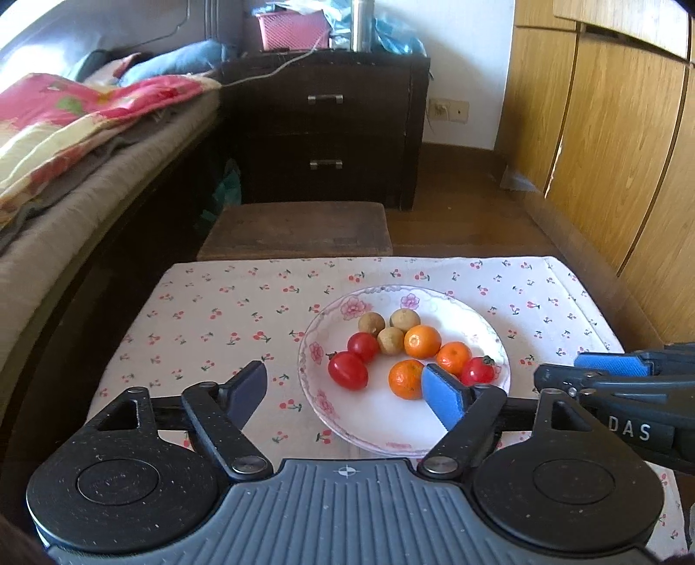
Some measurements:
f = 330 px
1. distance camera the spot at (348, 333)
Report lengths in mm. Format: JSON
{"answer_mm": 314}
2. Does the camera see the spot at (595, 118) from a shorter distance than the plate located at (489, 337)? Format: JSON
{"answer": false}
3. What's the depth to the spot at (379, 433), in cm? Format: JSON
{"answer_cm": 23.9}
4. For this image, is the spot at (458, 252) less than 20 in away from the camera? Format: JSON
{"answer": false}
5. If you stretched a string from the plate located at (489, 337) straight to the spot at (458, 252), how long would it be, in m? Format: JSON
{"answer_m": 0.637}
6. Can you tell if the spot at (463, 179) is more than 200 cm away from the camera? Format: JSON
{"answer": false}
